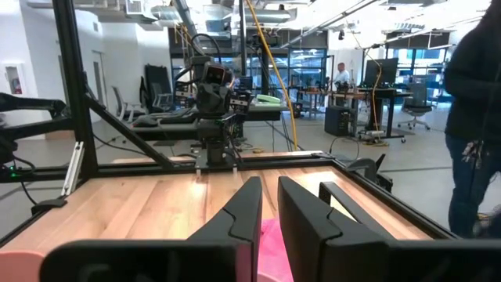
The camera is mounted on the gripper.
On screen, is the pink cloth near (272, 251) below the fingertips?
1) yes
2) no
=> 1)
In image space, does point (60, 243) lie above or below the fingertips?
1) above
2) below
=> 2)
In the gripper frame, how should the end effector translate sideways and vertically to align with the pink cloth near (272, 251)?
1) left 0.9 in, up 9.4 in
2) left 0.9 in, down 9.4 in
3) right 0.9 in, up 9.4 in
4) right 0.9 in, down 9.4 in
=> 4)
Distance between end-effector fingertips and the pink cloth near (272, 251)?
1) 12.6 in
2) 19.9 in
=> 1)
